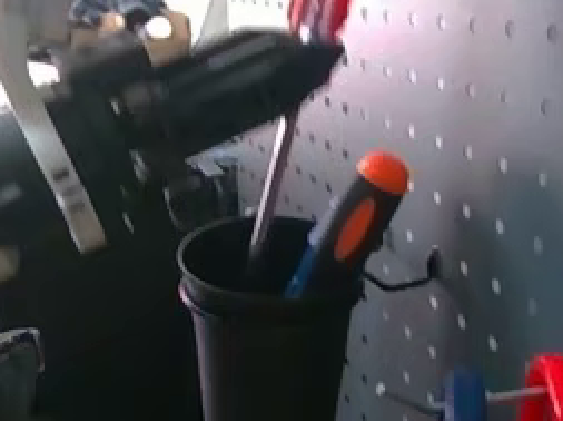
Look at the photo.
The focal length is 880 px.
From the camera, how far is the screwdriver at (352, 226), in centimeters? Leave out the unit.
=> 35.8
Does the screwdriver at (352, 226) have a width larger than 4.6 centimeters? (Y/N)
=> N
